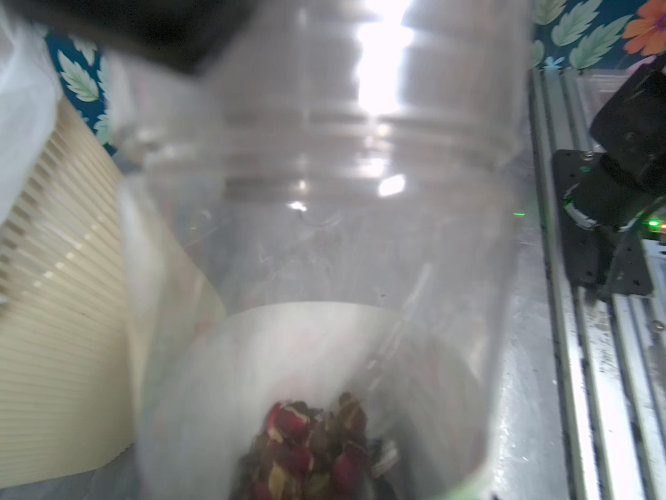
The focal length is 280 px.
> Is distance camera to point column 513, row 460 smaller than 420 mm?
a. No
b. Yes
b
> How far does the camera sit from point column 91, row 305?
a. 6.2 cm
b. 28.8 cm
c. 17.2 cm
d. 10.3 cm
c
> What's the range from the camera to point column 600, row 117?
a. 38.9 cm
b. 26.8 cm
b
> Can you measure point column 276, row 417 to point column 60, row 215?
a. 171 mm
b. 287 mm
a
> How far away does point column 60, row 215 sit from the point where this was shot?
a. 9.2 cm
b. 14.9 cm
b
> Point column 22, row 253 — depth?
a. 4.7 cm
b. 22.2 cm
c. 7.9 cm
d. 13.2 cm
d
